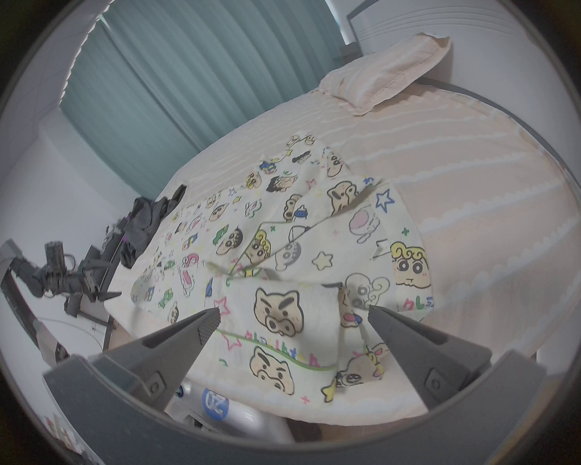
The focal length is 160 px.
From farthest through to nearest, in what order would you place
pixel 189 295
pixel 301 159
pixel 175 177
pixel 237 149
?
1. pixel 175 177
2. pixel 237 149
3. pixel 301 159
4. pixel 189 295

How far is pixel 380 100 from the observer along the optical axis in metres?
0.306

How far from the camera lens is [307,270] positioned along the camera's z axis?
0.540 feet

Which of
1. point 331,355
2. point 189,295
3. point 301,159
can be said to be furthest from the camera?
point 301,159

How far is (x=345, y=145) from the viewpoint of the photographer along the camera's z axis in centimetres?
27.3

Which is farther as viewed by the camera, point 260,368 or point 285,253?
point 285,253

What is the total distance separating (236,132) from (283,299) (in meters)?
1.194

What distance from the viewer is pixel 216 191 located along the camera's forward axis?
421mm

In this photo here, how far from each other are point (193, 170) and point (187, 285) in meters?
0.889

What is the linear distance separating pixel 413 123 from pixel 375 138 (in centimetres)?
10.9

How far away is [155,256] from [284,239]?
0.468m

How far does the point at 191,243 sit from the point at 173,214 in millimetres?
334

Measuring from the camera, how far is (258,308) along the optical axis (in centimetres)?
12.8

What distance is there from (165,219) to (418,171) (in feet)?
2.676

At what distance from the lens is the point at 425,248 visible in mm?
126

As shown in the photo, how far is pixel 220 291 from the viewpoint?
16.2 cm

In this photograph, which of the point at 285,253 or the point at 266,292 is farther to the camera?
the point at 285,253

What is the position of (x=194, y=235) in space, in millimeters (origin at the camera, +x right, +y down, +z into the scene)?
(-225, 7, 335)

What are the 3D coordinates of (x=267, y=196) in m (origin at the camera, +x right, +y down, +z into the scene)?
(-0.038, -0.062, 0.264)

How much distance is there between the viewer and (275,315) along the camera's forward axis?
11.7 cm

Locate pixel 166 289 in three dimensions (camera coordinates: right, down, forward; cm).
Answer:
(-25.3, 11.6, 25.8)

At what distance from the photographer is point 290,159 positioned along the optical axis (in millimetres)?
308
